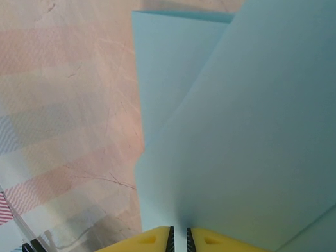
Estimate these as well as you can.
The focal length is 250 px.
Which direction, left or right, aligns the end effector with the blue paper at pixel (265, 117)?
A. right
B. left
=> A
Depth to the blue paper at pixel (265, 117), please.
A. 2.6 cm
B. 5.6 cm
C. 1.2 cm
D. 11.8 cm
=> B
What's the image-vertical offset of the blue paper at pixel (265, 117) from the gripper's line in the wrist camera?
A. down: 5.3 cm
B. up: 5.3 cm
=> B
